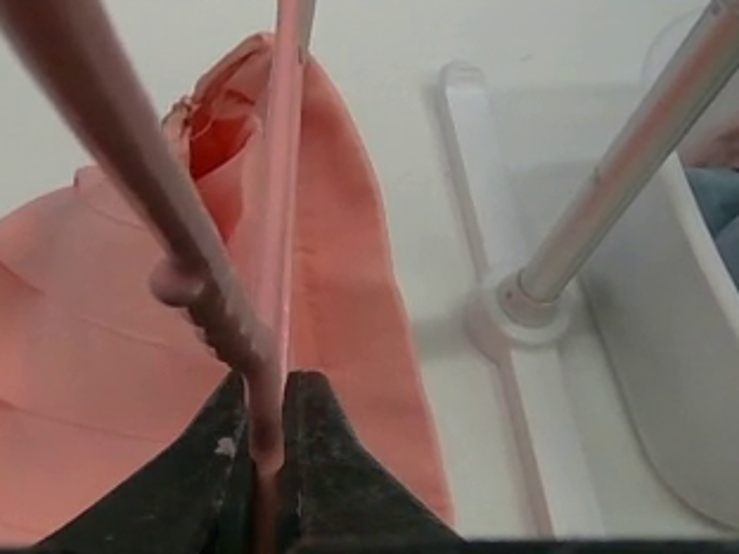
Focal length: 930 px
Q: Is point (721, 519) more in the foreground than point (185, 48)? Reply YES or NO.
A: YES
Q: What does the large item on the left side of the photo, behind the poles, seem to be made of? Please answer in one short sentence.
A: It seems to be made of fabric.
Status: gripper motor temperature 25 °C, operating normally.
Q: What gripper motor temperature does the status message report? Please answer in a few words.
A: 25 °C
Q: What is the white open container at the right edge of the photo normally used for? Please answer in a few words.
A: Holding or storing items.
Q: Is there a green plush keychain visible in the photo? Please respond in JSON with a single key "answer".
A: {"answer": "no"}
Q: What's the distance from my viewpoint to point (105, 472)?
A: 409 millimetres
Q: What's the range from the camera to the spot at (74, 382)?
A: 426 millimetres
